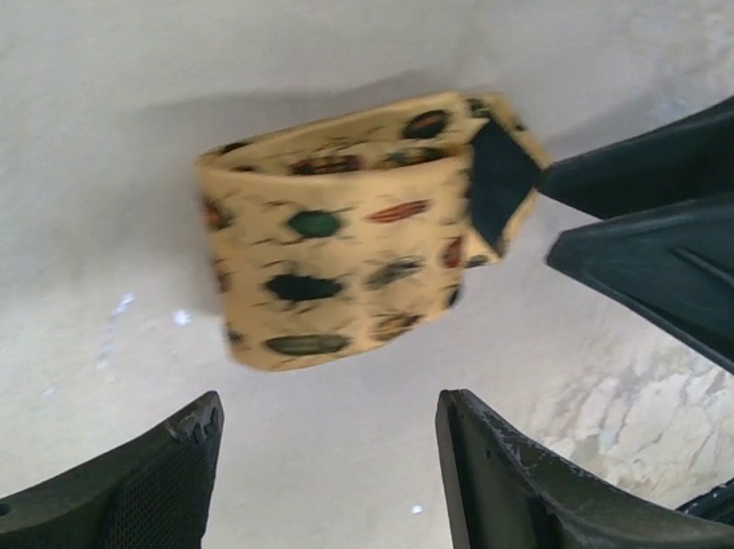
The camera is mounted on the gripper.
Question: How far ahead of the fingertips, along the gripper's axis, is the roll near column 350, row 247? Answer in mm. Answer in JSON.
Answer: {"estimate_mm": 53}

